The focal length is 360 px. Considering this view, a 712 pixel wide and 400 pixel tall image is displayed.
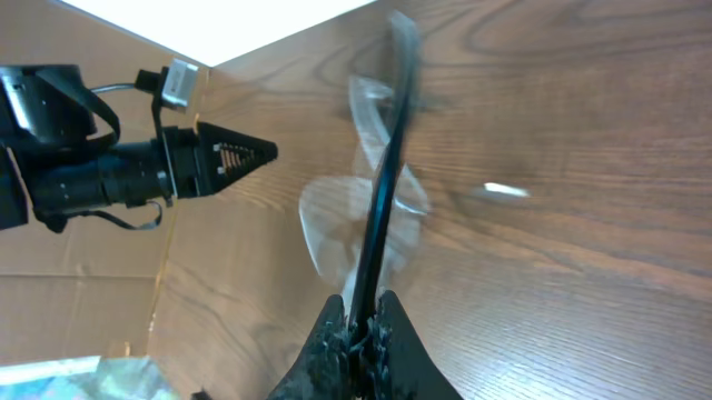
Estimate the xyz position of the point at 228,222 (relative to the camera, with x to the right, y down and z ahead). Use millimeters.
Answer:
(-263, 52, 766)

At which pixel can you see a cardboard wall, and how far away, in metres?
[67,289], 0.854 metres

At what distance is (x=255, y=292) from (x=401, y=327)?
2.023 ft

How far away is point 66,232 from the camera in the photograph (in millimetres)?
845

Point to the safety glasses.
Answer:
[334, 222]

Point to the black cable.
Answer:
(384, 189)

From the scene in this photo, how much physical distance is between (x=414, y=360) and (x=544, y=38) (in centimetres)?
39.8

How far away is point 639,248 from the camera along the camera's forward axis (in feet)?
0.915

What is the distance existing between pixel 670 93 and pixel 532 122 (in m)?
0.103

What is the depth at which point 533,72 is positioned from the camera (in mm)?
363

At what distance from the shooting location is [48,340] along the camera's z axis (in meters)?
0.839

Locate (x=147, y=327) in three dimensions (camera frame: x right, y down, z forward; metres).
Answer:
(-0.560, 0.352, 0.978)

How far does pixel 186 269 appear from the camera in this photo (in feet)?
2.876

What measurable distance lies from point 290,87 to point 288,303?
0.396 meters

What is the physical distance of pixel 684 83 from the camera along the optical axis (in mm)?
278

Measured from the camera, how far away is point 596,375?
0.283 m

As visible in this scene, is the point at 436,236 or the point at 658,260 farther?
the point at 436,236

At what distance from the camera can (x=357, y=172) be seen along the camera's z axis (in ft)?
1.681

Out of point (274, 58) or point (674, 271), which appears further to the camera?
point (274, 58)

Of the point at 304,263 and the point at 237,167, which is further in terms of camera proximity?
the point at 304,263
